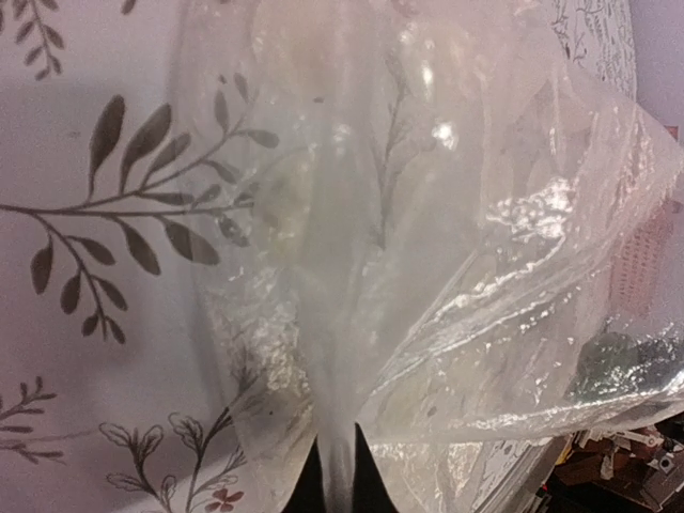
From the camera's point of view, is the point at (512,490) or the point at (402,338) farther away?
The point at (512,490).
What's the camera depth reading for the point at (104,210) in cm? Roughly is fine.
6 centimeters.
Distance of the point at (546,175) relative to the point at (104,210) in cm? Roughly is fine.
21 centimeters.
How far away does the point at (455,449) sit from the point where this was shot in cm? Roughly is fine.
19 centimeters.
